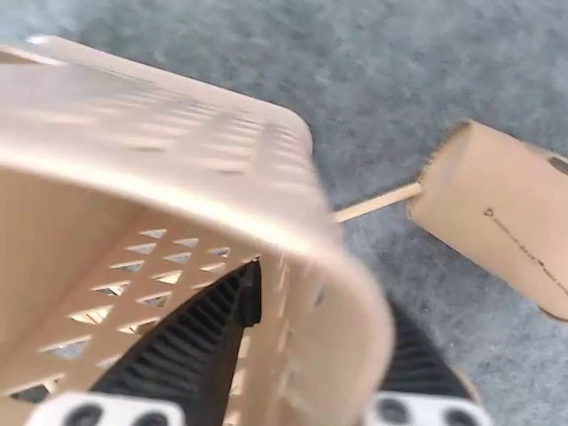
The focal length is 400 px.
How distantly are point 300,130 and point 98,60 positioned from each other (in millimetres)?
102

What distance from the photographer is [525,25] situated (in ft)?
0.67

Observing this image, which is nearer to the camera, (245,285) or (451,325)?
(245,285)

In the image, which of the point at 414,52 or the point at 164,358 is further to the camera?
the point at 414,52

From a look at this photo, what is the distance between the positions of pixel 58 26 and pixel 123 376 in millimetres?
192

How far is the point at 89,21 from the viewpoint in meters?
0.20

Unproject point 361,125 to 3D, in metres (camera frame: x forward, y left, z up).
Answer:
(0.215, -0.043, 0.045)

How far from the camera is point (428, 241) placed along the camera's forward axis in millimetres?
231

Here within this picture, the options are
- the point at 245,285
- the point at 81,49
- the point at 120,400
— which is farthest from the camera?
the point at 81,49

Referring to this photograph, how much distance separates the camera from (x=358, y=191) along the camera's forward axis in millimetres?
224

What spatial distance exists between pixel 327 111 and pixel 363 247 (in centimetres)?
7.9

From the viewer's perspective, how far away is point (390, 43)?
0.678ft

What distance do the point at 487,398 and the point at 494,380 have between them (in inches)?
0.53

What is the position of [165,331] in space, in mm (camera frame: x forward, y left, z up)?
(95, 27, -29)

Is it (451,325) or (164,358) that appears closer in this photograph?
(164,358)

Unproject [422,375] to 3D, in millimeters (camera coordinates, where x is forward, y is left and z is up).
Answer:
(85, -30, -35)

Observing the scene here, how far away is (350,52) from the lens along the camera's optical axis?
0.21 m

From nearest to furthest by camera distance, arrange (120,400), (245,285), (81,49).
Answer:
(120,400) < (245,285) < (81,49)

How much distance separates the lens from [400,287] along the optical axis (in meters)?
0.24

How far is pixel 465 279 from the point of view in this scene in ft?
0.77

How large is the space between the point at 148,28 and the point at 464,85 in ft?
0.54

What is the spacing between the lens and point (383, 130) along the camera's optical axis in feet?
0.71

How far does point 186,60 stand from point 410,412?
7.44 inches
